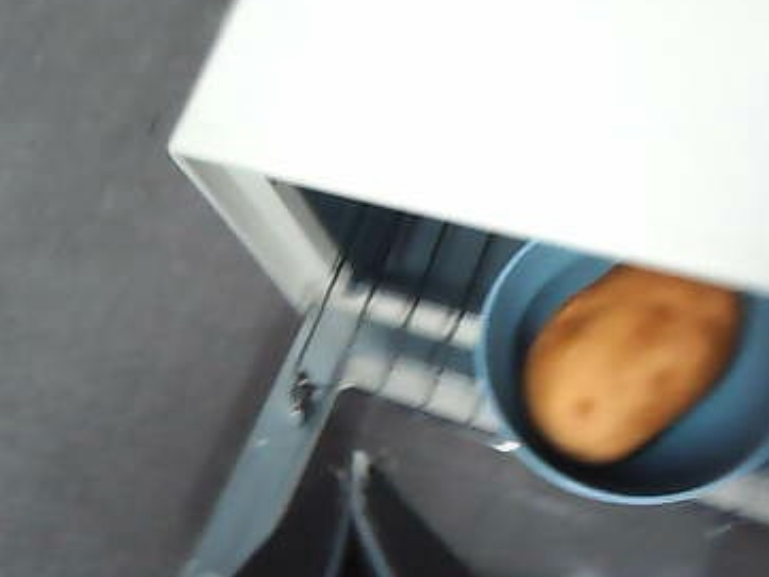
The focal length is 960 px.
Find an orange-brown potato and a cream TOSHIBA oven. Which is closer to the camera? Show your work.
Orange-brown potato: pixel (640, 343), depth ≈ 34.7 cm
Cream TOSHIBA oven: pixel (695, 39), depth ≈ 31.1 cm
Compare the depths: 31.1 < 34.7
Closer: cream TOSHIBA oven
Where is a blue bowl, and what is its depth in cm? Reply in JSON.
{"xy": [725, 437], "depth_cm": 35.9}
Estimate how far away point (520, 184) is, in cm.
30.7
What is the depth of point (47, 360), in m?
0.581
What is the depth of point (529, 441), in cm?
35.9
